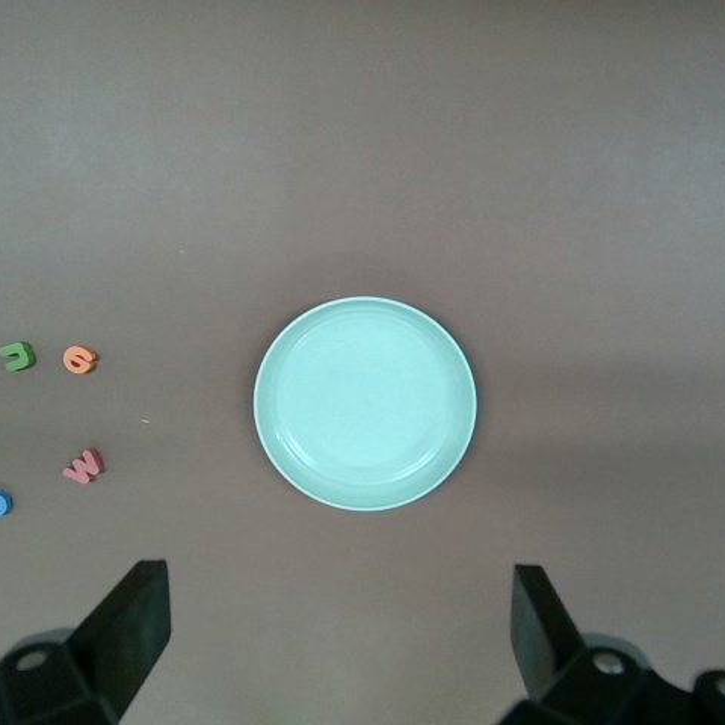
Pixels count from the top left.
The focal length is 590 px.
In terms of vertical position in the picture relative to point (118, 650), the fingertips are further up.
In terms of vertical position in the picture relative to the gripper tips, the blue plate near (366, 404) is further up.
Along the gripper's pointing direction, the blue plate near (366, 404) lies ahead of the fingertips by 37.7 cm.
